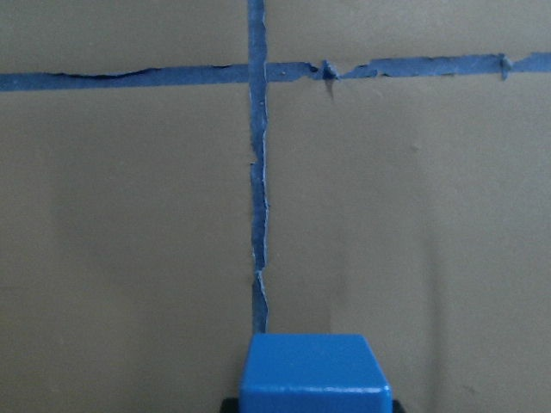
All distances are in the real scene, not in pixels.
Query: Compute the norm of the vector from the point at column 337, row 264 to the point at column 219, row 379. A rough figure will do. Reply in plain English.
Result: In the real scene, the point at column 337, row 264 and the point at column 219, row 379 are separated by 9 centimeters, point to point.
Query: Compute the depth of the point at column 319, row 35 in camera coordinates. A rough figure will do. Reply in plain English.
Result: The point at column 319, row 35 lies at roughly 21 centimeters from the camera.
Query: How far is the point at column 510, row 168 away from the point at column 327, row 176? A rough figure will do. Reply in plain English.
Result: The real-world distance between the point at column 510, row 168 and the point at column 327, row 176 is approximately 9 centimeters.
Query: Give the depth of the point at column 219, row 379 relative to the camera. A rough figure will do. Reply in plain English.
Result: The distance from the camera to the point at column 219, row 379 comes out to 21 centimeters.
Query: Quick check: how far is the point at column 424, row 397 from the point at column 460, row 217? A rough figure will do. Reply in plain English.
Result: Between the point at column 424, row 397 and the point at column 460, row 217, the distance is 9 centimeters.
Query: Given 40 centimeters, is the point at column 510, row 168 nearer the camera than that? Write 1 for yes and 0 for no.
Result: 1
